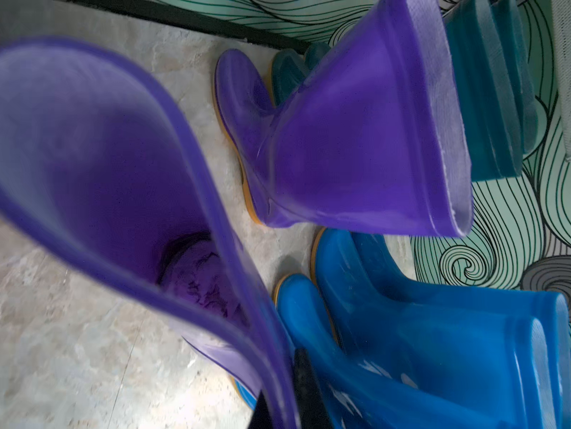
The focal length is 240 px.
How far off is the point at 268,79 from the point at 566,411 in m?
0.558

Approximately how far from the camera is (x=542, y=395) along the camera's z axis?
20.8 centimetres

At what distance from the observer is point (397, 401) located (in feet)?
0.836

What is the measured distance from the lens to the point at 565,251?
1.424 feet

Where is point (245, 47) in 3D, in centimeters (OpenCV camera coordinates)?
(-6.5, -25.5, 39.9)

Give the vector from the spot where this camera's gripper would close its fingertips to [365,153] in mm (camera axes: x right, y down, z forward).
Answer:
(58, -94, 85)

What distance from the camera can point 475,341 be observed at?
238 millimetres

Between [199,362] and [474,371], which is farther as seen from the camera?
[199,362]

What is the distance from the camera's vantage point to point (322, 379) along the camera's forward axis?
0.326 meters

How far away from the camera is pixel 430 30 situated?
0.150 m

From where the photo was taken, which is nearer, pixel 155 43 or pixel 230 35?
pixel 155 43

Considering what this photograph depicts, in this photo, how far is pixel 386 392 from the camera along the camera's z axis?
268 millimetres

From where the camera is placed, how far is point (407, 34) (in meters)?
0.143

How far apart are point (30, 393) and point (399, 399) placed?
0.377m

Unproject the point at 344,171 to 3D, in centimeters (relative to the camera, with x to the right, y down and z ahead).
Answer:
(4.9, -3.3, 19.7)

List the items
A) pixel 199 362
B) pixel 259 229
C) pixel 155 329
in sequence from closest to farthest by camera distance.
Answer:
pixel 155 329, pixel 199 362, pixel 259 229

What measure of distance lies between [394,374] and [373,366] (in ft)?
0.103

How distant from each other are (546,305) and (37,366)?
533mm

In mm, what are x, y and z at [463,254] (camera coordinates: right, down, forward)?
(436, 93, 580)

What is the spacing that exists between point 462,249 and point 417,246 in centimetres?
10.7

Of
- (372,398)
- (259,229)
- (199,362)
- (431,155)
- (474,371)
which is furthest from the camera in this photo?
(259,229)

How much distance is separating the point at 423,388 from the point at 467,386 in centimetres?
5.3

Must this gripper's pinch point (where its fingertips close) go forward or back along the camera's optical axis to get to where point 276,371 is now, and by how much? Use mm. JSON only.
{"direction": "back", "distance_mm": 20}

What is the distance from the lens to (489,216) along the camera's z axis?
522 millimetres

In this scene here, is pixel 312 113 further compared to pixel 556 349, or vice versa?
pixel 556 349

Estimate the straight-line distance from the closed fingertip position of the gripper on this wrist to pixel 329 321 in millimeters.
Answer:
319

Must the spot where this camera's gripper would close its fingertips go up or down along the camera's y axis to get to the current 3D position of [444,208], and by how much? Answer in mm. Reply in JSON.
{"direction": "up", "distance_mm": 55}
